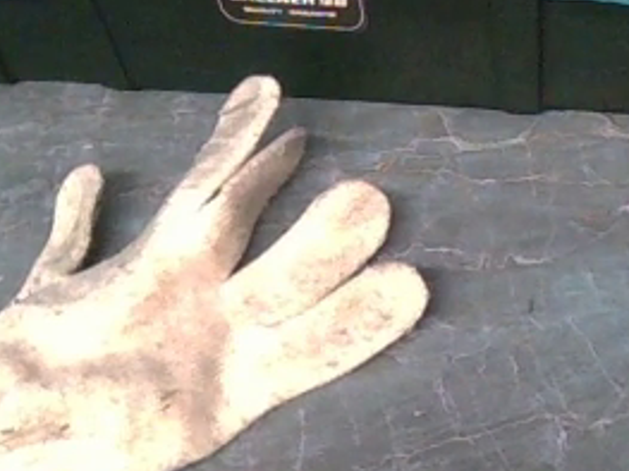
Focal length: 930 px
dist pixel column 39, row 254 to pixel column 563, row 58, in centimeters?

21.3

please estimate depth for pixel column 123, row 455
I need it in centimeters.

27.7

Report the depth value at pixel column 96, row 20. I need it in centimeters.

39.2

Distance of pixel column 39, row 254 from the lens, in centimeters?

36.7

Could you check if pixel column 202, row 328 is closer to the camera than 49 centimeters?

Yes

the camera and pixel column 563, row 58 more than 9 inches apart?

Yes

